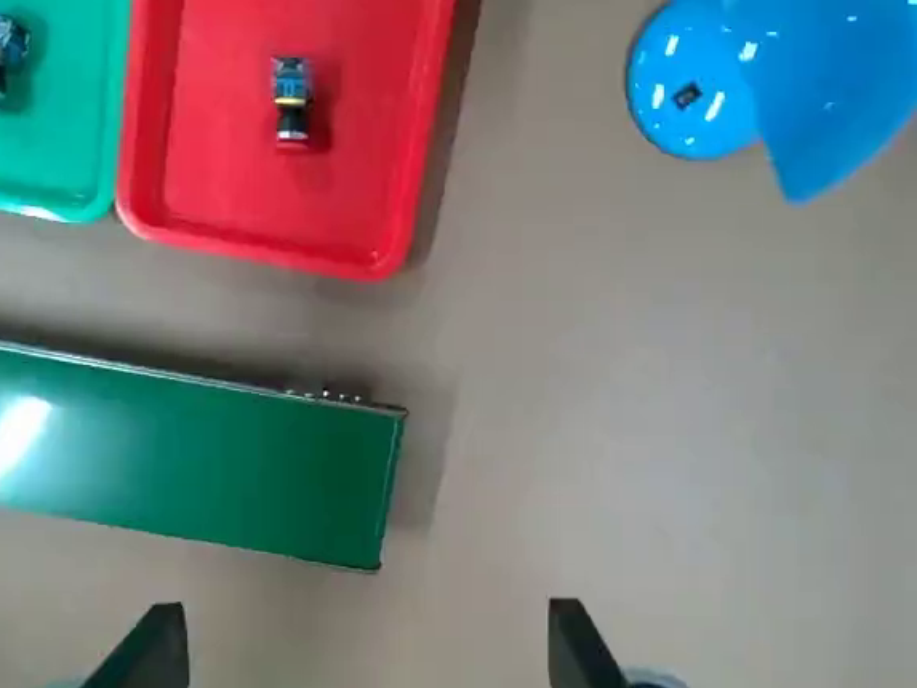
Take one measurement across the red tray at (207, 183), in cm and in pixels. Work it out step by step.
Physical size ~ 26.1 cm
Edges: (125, 113), (428, 142)
Apparent size = sqrt((428 - 125)**2 + (142 - 113)**2) = 304 px
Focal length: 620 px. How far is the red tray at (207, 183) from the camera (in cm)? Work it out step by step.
Depth = focal length * physical size / apparent size = 620 * 26.1 / 304 = 53.2 cm
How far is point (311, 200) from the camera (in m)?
0.571
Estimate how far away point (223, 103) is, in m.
0.553
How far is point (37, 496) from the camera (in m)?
0.564
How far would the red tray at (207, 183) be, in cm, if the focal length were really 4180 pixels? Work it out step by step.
Depth = focal length * physical size / apparent size = 4180 * 26.1 / 304 = 358.9 cm
